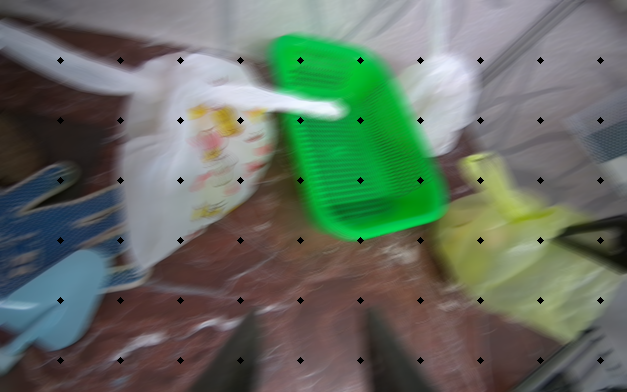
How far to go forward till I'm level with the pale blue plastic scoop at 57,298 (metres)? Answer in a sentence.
Along the tool axis, the pale blue plastic scoop at 57,298 sits beyond the tool tip by 0.10 m.
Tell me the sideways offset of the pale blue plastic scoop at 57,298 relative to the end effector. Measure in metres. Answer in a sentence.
Measured sideways from the fingers, the position of the pale blue plastic scoop at 57,298 is 0.26 m to the left.
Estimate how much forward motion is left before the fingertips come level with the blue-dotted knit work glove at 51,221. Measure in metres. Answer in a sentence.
The along-axis distance from the fingertips to the blue-dotted knit work glove at 51,221 works out to 0.15 m.
